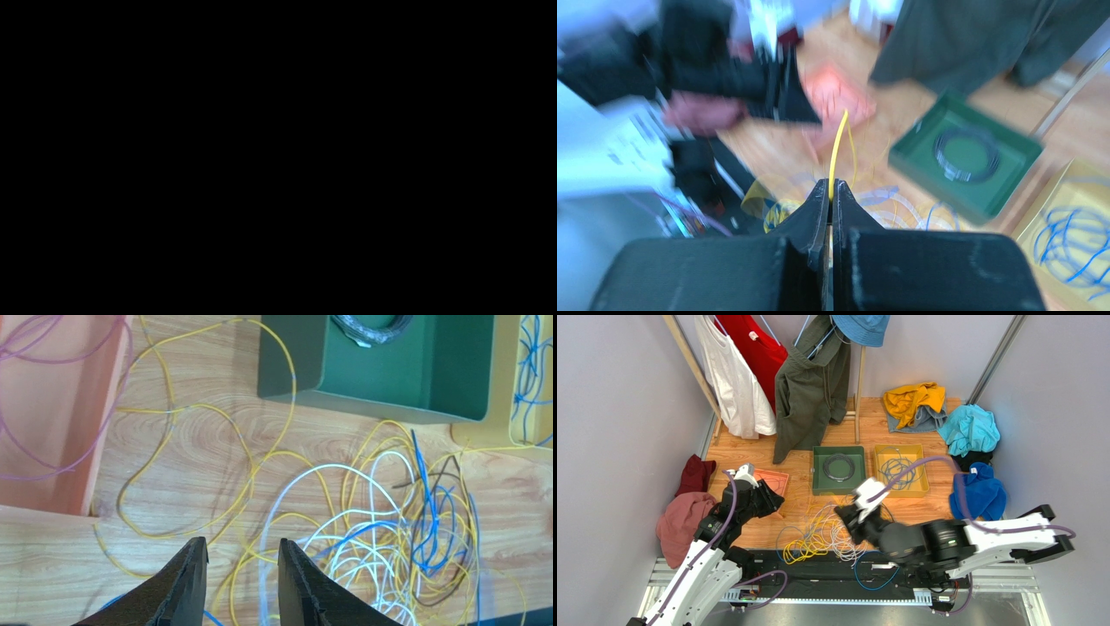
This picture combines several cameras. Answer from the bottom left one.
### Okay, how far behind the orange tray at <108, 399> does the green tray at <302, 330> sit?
54 millimetres

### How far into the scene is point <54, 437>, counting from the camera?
232 millimetres

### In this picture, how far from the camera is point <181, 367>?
278 millimetres

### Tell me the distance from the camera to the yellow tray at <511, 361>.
409 millimetres

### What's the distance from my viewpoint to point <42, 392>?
228 millimetres

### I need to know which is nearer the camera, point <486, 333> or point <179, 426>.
point <179, 426>

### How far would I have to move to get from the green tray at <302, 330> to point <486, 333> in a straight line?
196 millimetres

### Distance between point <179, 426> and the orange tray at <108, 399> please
63 millimetres

